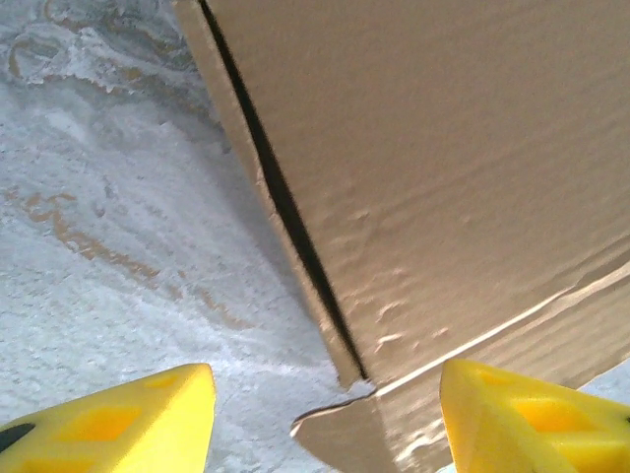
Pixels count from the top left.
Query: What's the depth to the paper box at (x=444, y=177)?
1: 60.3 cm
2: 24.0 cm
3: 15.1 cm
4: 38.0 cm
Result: 3
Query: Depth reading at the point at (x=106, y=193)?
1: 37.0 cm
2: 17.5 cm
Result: 2
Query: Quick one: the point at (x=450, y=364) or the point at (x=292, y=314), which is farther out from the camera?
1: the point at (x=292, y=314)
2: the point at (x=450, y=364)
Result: 1
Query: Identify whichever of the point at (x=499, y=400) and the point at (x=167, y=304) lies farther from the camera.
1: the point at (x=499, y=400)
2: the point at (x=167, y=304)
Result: 2
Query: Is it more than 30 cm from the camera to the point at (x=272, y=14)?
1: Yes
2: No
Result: 2
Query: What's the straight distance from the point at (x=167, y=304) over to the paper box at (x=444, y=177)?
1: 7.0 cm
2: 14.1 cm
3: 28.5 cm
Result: 2
